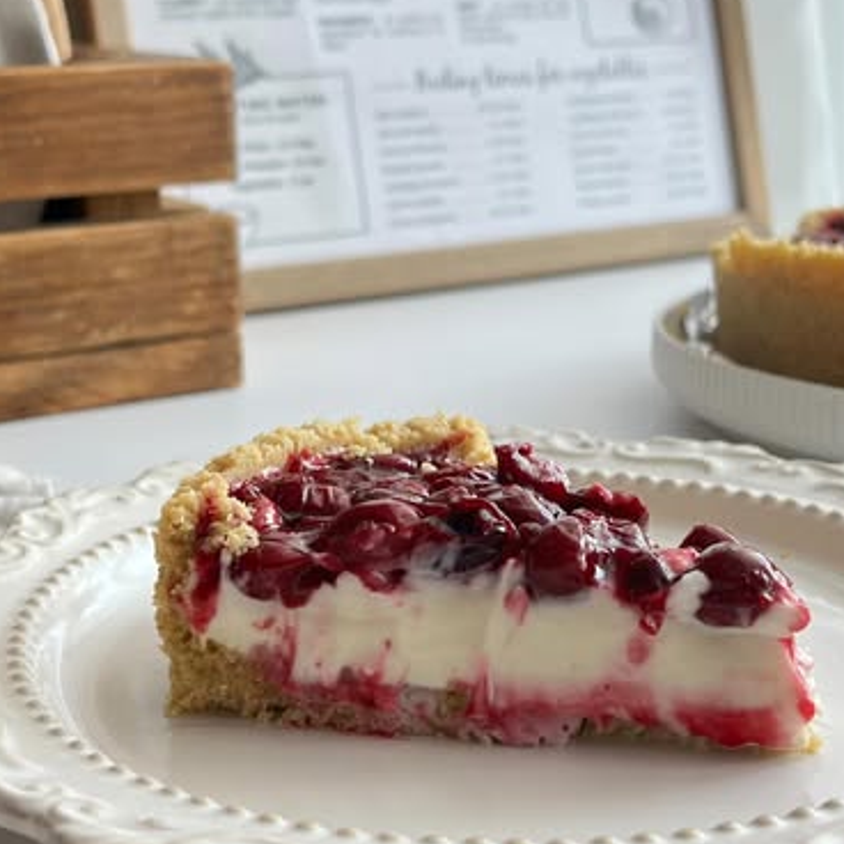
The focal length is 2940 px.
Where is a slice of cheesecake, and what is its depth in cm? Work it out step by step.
Pixel: (464, 599)
Opposite edges: (157, 549), (803, 654)
Span in the image = √((803 − 157)² + (654 − 549)²) = 654 px
Physical span ≈ 11.5 cm
Distance from the camera = focal length × physical span / span in the image = 2940 × 11.5 / 654 = 51.7 cm
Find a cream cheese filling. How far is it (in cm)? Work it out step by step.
Pixel: (512, 643)
Opposite edges: (209, 624), (801, 661)
Span in the image = √((801 − 209)² + (661 − 624)²) = 593 px
Physical span ≈ 10.4 cm
Distance from the camera = focal length × physical span / span in the image = 2940 × 10.4 / 593 = 51.6 cm
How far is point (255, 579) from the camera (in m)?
0.52
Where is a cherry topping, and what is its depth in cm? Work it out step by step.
Pixel: (480, 535)
Opposite edges: (209, 521), (783, 576)
Span in the image = √((783 − 209)² + (576 − 521)²) = 577 px
Physical span ≈ 10.2 cm
Distance from the camera = focal length × physical span / span in the image = 2940 × 10.2 / 577 = 52.0 cm
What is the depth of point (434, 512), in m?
0.53
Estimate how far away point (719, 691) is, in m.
0.50
